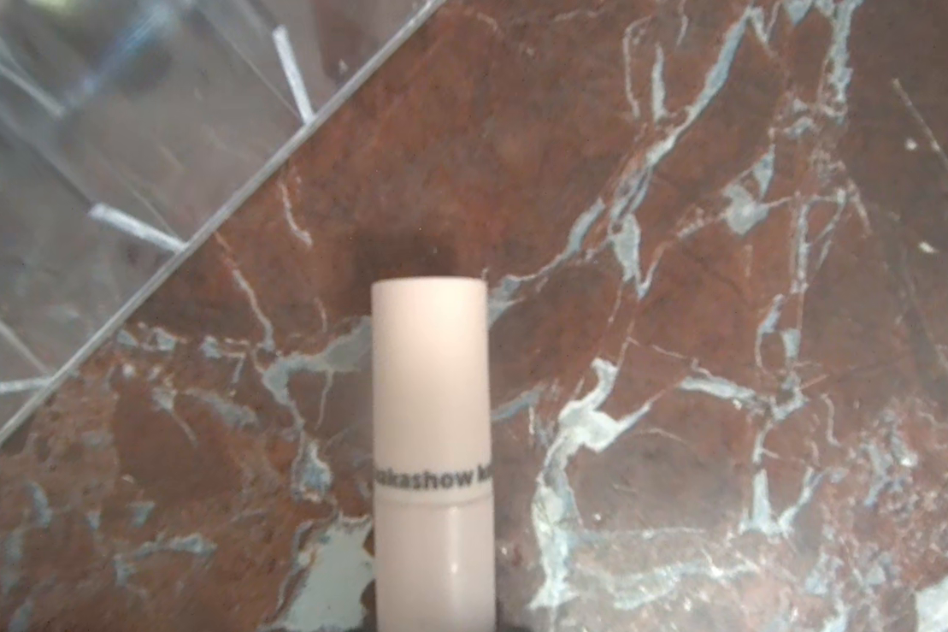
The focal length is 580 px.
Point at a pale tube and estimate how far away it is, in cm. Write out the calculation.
Position in the image: (432, 390)
Endpoints: (375, 564), (493, 562)
Apparent size = √((493 − 375)² + (564 − 562)²) = 118 px
Real size ≈ 1.8 cm
Distance from the camera = focal length × real size ÷ apparent size = 580 × 1.8 ÷ 118 = 8.8 cm
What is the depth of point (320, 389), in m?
0.10
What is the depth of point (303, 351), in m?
0.10
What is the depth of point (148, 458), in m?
0.10
